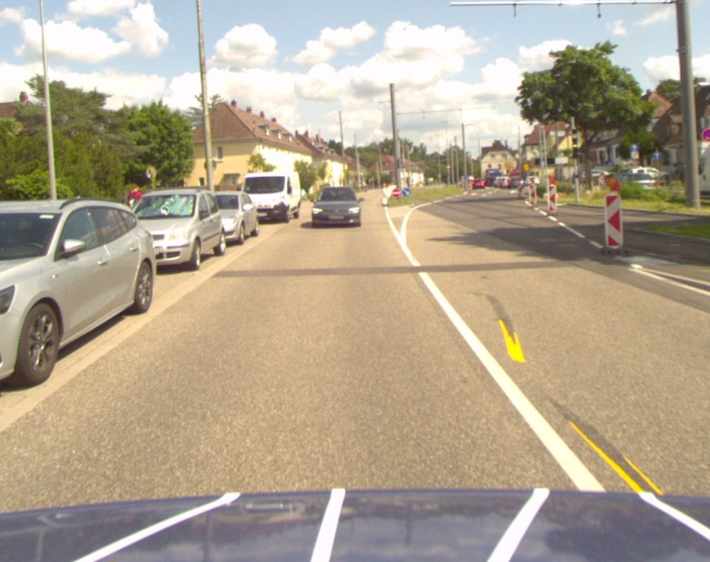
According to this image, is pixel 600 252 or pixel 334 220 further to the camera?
pixel 334 220

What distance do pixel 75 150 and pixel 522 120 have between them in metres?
32.1

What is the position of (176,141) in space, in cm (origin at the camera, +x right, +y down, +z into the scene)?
(-1700, -1320, 5491)

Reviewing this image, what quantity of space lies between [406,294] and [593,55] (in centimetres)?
3413

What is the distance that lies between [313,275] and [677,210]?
56.4ft

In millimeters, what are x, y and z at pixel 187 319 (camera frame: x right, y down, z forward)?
(-2177, 457, 7843)

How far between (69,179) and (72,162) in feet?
8.46

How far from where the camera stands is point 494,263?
1234cm

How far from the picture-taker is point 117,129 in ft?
158

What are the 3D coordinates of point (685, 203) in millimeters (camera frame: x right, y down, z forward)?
(13637, -3284, 25055)

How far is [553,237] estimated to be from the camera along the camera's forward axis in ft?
56.3

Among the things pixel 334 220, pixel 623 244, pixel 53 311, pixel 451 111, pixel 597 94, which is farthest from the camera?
pixel 451 111

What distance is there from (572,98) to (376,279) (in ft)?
109

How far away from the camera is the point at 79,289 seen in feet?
18.5

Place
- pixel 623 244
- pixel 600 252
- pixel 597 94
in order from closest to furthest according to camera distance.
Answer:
pixel 600 252
pixel 623 244
pixel 597 94

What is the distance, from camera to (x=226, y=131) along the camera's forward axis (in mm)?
58089

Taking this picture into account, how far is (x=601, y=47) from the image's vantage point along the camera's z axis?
126 feet

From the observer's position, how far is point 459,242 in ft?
53.7

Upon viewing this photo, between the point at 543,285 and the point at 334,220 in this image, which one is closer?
the point at 543,285

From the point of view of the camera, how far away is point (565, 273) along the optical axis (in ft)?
35.3

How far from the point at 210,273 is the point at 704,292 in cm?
826

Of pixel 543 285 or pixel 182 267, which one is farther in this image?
pixel 182 267

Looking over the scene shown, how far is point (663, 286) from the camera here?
30.4 ft
